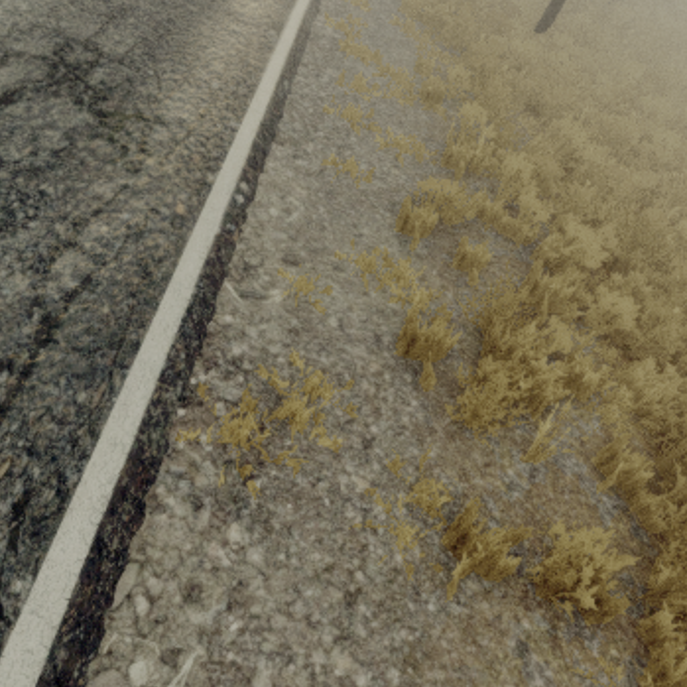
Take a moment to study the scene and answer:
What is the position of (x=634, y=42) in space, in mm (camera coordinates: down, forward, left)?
(-7803, 15398, -7512)

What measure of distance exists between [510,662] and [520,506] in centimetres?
99

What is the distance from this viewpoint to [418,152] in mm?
7343

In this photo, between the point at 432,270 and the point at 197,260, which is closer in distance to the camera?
the point at 197,260

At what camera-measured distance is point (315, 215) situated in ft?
18.9

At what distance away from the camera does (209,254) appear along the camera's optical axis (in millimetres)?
4710

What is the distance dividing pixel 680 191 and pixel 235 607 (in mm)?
8272

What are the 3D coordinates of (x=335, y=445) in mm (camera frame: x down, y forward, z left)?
(617, 4061, 50)

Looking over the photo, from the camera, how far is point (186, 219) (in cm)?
485

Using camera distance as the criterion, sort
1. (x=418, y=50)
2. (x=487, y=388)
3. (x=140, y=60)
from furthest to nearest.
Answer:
(x=418, y=50) > (x=140, y=60) > (x=487, y=388)

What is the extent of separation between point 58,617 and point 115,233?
2556 millimetres

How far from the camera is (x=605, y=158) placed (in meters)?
8.79

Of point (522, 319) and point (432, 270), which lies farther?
point (432, 270)

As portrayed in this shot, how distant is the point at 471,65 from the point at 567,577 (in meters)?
7.99

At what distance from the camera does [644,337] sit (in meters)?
6.09

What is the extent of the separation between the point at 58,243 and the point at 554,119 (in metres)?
7.35

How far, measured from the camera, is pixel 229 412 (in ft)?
13.1

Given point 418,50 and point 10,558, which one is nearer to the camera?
point 10,558

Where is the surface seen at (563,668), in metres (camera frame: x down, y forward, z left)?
(1.74, 3.65, -1.20)

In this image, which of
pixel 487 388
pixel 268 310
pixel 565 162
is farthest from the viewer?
pixel 565 162

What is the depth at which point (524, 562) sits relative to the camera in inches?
158

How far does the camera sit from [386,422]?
14.4ft

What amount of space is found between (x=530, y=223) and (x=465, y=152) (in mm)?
1215
